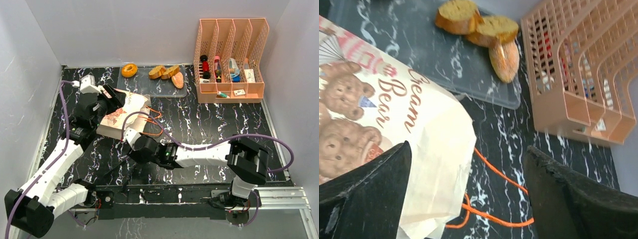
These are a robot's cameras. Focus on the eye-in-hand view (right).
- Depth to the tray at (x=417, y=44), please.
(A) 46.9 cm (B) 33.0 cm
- (A) 46.9 cm
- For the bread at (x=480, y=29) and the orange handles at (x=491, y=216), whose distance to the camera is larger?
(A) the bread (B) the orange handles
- (A) the bread
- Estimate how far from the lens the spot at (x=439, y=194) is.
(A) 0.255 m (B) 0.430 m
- (A) 0.255 m
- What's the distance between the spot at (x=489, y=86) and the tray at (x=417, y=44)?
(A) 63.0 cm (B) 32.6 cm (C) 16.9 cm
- (C) 16.9 cm
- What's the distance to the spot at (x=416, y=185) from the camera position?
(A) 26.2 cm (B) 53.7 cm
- (A) 26.2 cm
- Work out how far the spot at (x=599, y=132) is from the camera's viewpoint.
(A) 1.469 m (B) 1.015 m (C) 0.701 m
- (C) 0.701 m
